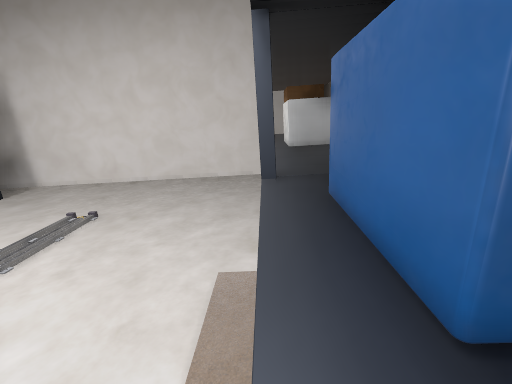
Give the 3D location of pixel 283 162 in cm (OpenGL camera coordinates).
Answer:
(12.1, 13.0, -108.0)

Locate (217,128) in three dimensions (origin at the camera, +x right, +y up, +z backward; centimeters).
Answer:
(-56.0, 92.4, -357.3)

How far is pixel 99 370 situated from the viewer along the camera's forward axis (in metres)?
0.868

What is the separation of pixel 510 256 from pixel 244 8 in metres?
3.815

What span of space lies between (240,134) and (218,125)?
34.2 cm

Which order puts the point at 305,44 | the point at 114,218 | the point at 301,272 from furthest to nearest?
the point at 114,218
the point at 305,44
the point at 301,272

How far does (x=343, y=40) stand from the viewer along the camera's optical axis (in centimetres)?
101.7

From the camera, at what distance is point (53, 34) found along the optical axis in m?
3.289

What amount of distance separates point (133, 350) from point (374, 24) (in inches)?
47.19

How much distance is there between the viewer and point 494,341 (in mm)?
193

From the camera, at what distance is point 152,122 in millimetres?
3578

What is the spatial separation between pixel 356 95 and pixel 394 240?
0.743 ft

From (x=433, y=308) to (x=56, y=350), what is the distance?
1299 mm

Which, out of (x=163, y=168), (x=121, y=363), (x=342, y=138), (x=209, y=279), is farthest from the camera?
(x=163, y=168)

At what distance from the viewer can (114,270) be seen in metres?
1.471

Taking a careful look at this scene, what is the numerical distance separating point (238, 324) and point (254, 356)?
894 mm

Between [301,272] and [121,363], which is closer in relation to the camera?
[301,272]

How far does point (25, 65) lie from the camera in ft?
11.192

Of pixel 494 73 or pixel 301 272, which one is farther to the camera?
pixel 301 272

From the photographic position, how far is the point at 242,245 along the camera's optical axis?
1.661 metres

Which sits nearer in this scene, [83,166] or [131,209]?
[131,209]

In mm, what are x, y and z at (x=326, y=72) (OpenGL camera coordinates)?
(510, 865, -1777)

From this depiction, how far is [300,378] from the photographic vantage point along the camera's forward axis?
0.617ft
